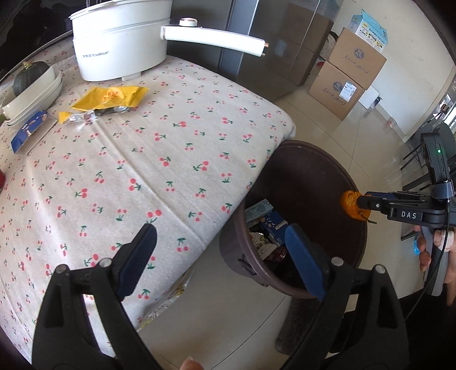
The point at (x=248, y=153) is 0.0 inches above the work surface.
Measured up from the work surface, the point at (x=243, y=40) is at 3.7 inches.
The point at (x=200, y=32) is 3.7 inches above the work surface.
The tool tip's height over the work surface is 1.2 inches.
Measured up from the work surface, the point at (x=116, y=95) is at 0.8 inches.
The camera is 6.2 inches above the work surface.
